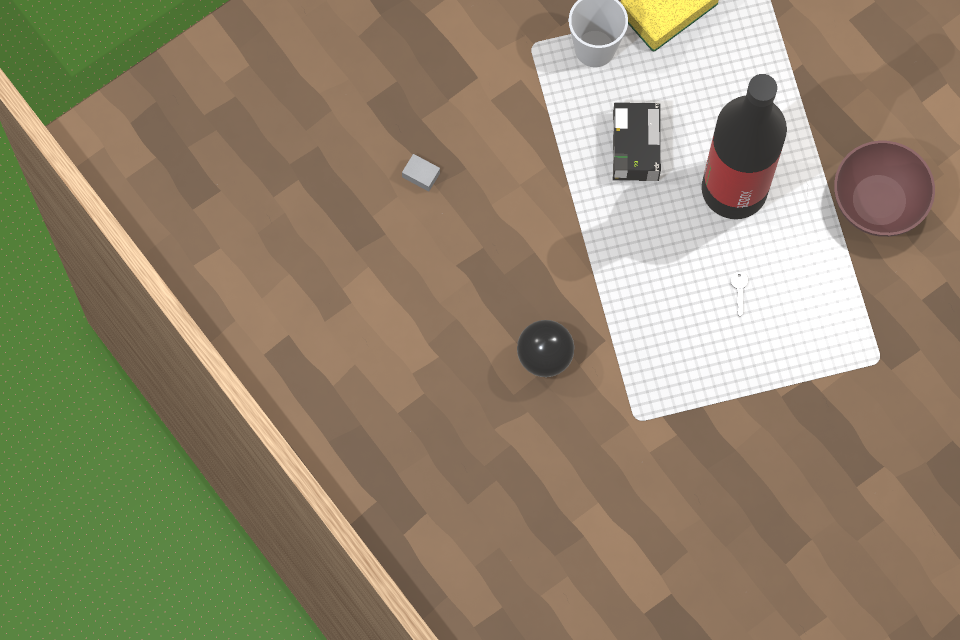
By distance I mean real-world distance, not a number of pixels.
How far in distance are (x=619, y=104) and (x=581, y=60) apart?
81 millimetres

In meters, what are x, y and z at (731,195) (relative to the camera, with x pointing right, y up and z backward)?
(0.279, 0.138, -3.023)

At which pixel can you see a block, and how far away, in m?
(421, 172), 3.091 m

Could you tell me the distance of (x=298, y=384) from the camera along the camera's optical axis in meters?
3.033

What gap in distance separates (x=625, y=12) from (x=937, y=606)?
0.747m

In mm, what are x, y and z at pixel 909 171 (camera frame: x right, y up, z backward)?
(487, 168, -3093)

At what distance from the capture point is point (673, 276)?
10.081ft

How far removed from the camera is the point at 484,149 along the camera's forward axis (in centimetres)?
311.8

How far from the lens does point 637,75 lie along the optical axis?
123.83 inches

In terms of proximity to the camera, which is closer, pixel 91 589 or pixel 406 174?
pixel 406 174

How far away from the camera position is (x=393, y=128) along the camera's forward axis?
3125 mm

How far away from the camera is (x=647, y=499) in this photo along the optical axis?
9.831ft

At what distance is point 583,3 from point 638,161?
0.191 metres

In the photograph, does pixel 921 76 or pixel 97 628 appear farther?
pixel 97 628

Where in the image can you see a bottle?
[745,151]

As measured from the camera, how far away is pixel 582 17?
3120 mm

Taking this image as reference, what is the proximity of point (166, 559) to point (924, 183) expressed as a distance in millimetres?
1204

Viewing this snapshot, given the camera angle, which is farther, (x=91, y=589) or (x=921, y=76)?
(x=91, y=589)

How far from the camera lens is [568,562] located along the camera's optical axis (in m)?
2.975
